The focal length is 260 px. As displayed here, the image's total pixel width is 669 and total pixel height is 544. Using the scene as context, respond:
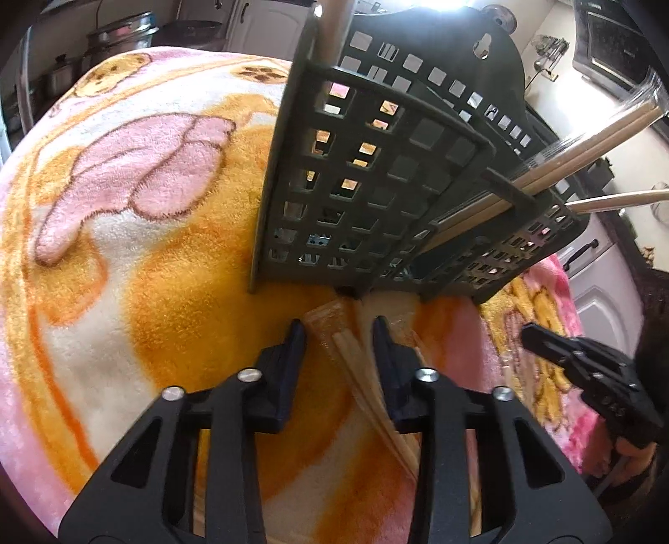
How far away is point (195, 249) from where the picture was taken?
0.406 ft

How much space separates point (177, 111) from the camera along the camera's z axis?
7.09 inches

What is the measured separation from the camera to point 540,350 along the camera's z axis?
0.436ft

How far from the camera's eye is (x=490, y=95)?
10.6 cm

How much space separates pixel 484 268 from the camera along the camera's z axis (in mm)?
144

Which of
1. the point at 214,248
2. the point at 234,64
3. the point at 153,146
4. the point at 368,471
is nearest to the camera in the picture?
the point at 368,471

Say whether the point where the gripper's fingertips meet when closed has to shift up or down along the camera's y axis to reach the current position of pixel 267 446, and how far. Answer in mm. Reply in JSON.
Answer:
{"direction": "down", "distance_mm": 42}

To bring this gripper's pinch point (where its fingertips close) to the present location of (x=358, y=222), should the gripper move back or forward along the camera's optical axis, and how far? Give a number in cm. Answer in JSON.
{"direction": "back", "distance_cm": 3.3}

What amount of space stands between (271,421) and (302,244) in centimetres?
6.9

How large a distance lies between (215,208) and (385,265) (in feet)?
0.342

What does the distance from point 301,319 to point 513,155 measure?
138 millimetres

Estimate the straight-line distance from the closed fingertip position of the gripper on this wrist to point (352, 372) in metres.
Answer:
0.022

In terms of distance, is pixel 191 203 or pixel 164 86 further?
pixel 164 86

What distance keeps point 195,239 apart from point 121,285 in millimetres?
49

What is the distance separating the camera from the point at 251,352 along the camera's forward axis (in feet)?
0.357

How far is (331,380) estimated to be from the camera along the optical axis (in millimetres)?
115

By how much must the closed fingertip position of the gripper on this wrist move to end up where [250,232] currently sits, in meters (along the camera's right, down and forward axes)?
(-0.048, -0.054, 0.012)

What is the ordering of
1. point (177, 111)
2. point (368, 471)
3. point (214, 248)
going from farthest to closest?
point (177, 111) → point (214, 248) → point (368, 471)

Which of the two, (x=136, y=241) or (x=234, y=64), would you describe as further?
(x=234, y=64)

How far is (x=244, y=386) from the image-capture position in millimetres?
71

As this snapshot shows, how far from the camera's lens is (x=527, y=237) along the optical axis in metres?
0.114

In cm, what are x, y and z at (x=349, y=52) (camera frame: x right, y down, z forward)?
(0.8, -10.2, 9.1)

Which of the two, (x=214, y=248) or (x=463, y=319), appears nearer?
(x=214, y=248)

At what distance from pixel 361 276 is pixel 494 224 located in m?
0.073

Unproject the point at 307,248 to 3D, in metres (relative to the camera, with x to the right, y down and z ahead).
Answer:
(-0.011, -0.008, 0.109)

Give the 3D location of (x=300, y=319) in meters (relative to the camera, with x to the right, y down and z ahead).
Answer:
(-0.016, 0.026, 0.126)

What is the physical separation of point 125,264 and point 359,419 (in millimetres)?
143
